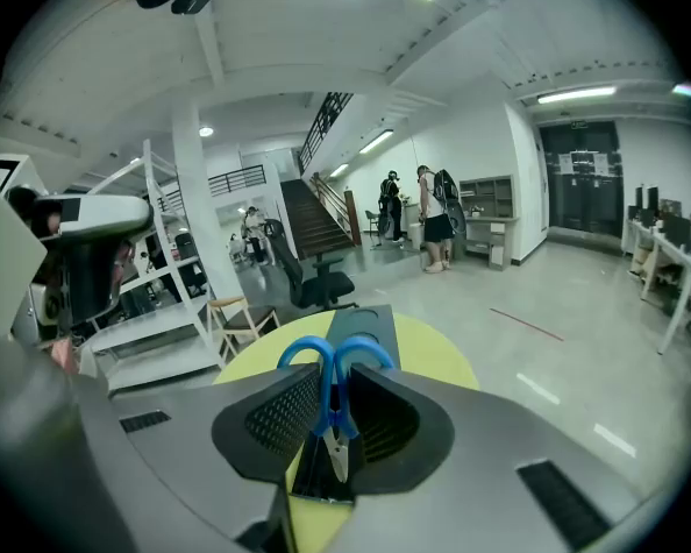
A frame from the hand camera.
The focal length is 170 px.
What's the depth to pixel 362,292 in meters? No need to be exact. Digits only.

2.2

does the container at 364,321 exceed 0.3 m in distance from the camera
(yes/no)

Yes

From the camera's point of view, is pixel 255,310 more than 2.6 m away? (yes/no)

No

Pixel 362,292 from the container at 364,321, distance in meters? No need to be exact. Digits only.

1.8

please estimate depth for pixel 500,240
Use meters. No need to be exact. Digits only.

1.8

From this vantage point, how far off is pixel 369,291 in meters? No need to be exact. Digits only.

2.2

